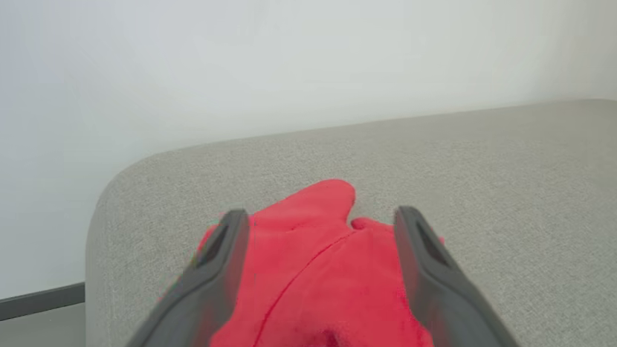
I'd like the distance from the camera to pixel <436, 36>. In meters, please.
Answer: 0.556 meters.
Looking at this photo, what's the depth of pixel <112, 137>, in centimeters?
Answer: 48.6 centimeters.
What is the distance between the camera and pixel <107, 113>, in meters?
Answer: 0.471 meters.
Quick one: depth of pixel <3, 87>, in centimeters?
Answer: 42.4 centimeters.
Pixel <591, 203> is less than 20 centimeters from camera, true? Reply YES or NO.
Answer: NO.
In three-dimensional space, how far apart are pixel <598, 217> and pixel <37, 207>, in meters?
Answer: 0.693 meters.
